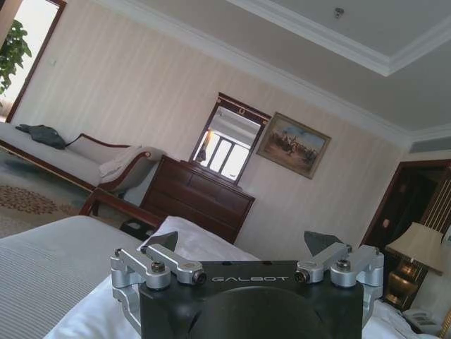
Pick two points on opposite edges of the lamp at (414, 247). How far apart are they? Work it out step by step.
Physical span ~ 55.6 cm
Edges: (414, 222), (414, 292)
Apparent span = 292 - 222 = 70 px
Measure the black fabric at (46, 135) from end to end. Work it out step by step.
Physical span ~ 54.6 cm
Edges: (18, 125), (65, 142)
Apparent span = sqrt((65 - 18)**2 + (142 - 125)**2) = 50 px
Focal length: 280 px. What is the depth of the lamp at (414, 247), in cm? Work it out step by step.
Distance from the camera = focal length * physical span / apparent span = 280 * 55.6 / 70 = 222.4 cm
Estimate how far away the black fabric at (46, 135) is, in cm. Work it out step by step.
Distance from the camera = focal length * physical span / apparent span = 280 * 54.6 / 50 = 305.8 cm
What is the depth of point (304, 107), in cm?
355.5
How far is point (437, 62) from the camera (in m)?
2.133
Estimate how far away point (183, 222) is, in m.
1.633
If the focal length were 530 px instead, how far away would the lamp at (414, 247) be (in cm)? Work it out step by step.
Distance from the camera = focal length * physical span / apparent span = 530 * 55.6 / 70 = 421.0 cm
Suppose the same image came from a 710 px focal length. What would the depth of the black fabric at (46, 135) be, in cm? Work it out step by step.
Distance from the camera = focal length * physical span / apparent span = 710 * 54.6 / 50 = 775.3 cm
